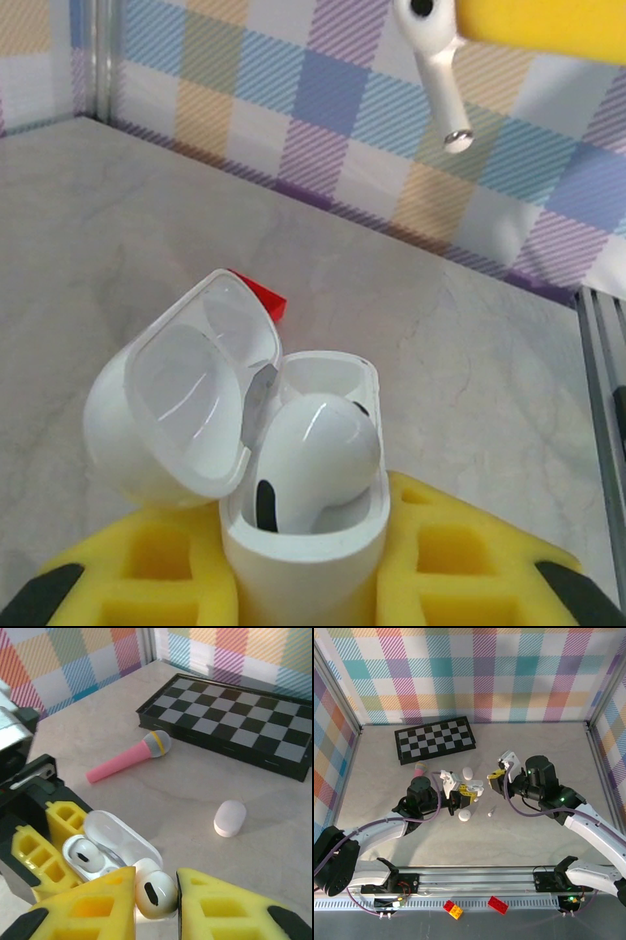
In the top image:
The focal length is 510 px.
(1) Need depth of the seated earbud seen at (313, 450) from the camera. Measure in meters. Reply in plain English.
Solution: About 0.060 metres from the camera.
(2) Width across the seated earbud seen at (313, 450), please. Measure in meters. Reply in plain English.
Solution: About 0.015 metres.
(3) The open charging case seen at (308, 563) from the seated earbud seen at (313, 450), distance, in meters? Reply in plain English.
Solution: Looks like 0.012 metres.
